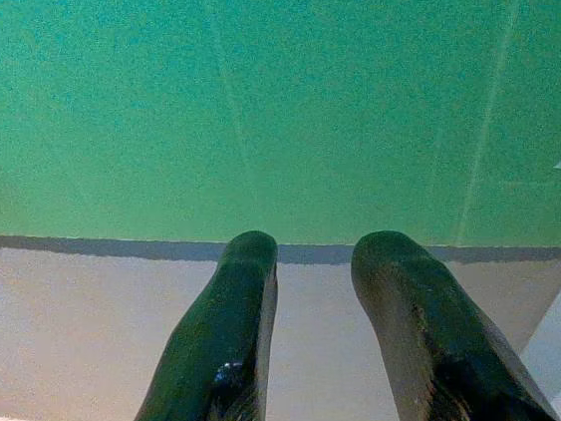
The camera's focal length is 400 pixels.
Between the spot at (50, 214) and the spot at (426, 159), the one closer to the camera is the spot at (426, 159).
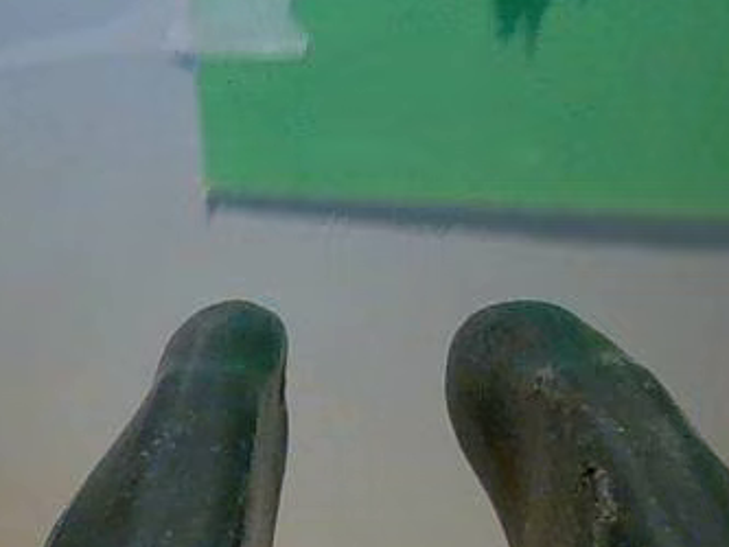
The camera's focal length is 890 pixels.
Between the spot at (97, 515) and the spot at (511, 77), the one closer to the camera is the spot at (97, 515).
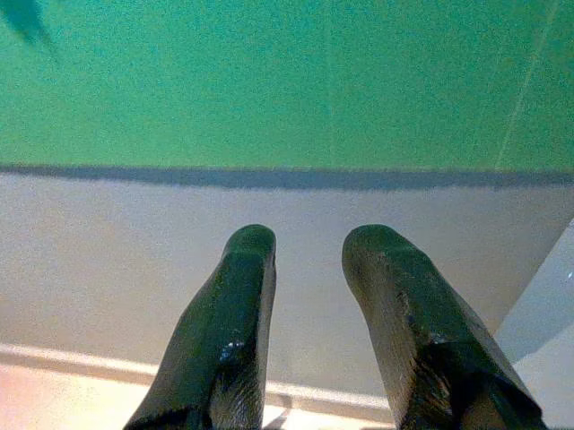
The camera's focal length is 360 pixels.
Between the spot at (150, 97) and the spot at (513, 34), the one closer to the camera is the spot at (513, 34).
